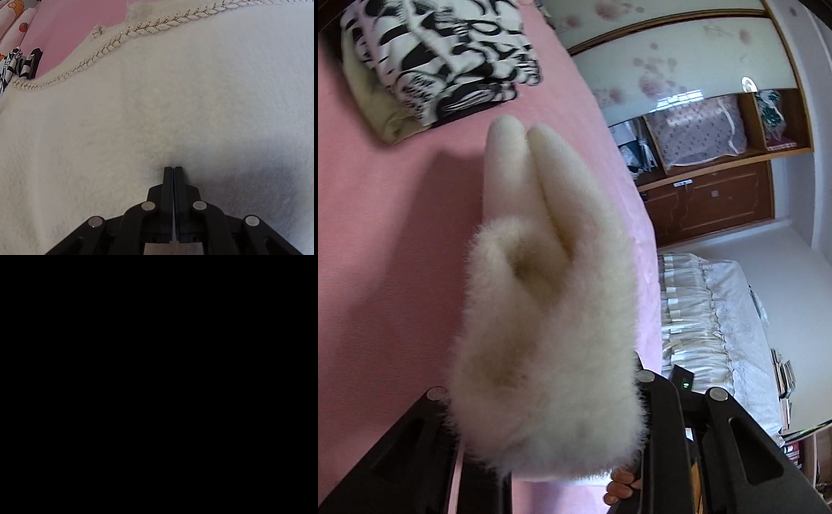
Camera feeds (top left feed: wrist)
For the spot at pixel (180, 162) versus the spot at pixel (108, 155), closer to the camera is the spot at pixel (180, 162).
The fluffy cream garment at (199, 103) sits 124 mm from the camera.
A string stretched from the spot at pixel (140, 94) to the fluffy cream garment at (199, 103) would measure 51 mm.
